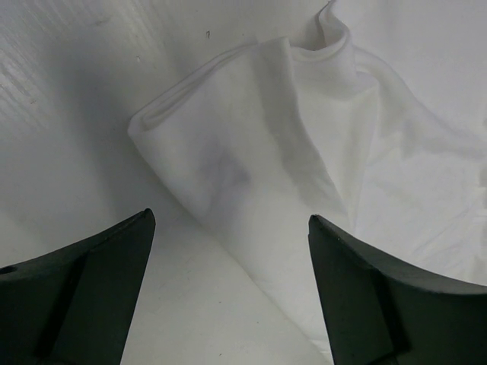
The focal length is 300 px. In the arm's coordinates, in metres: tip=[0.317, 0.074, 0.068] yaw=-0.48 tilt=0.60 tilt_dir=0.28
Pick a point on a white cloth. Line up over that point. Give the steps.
White cloth: pixel (281, 133)
Where the gripper would land: (195, 176)
Offset right in the image ≈ 0.062 m
Offset up in the image ≈ 0.021 m
Image right, in the arm's axes = (cos(yaw), sin(yaw)) = (cos(-0.48), sin(-0.48)) = (0.887, -0.462)
Image up, in the arm's axes = (-sin(yaw), cos(yaw)) = (0.462, 0.887)
Move = offset right × image right + offset up × image up = 0.062 × (0.887, -0.462) + 0.021 × (0.462, 0.887) = (0.065, -0.010) m
Target = tip + move = (0.317, 0.074) + (0.065, -0.010) = (0.382, 0.064) m
Length of the move = √(0.065² + (-0.010)²) = 0.066 m
Already lined up (within 0.02 m)? 0.066 ≥ 0.02, so no
